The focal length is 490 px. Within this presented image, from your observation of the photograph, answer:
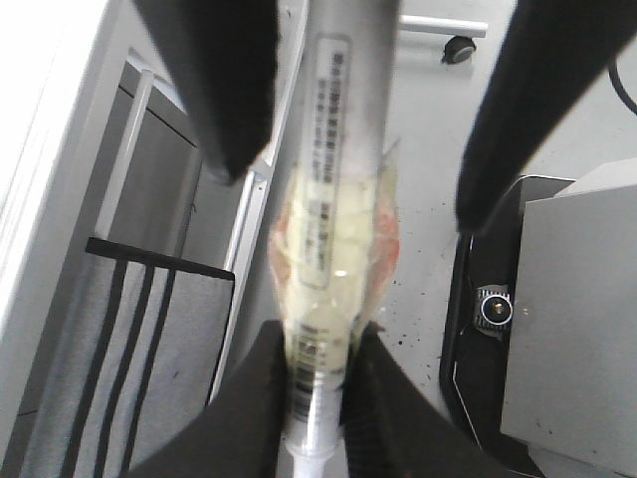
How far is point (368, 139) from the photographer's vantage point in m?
0.077

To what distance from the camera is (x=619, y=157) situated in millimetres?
988

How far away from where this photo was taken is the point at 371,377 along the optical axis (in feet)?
0.287

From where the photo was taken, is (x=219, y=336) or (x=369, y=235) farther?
(x=219, y=336)

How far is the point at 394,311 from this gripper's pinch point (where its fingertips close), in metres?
0.910

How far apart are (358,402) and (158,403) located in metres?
0.433

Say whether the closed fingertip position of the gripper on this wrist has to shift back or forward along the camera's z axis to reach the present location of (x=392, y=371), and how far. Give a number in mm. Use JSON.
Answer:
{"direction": "back", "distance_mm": 26}

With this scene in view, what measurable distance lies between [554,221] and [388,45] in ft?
2.440

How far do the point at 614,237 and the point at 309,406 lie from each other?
0.606m

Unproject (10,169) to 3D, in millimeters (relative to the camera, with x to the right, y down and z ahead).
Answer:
(-150, -24, 241)

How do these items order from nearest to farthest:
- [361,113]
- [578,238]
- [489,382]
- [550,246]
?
[361,113]
[578,238]
[550,246]
[489,382]

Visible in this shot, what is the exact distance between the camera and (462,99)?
1.066 m

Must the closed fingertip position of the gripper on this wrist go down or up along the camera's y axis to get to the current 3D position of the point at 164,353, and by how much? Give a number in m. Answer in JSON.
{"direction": "down", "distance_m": 0.092}

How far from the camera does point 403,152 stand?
41.96 inches

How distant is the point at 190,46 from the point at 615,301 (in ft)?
2.018

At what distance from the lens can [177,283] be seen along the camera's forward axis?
0.459 m

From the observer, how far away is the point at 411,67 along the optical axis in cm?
110.4

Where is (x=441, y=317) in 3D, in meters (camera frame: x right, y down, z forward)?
(0.244, 0.196, 0.981)

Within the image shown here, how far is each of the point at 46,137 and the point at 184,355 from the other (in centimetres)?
31.3

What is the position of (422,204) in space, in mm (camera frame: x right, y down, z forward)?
(218, -30, 1035)

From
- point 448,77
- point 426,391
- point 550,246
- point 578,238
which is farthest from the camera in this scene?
point 448,77

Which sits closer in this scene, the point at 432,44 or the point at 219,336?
the point at 219,336

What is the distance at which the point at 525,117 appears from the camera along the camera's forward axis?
0.213ft

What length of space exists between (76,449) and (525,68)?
40.8cm

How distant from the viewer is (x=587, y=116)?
3.333 ft

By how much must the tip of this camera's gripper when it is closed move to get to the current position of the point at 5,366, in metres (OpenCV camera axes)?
(-0.159, 0.042, 0.135)

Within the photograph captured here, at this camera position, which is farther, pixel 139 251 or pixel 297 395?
pixel 139 251
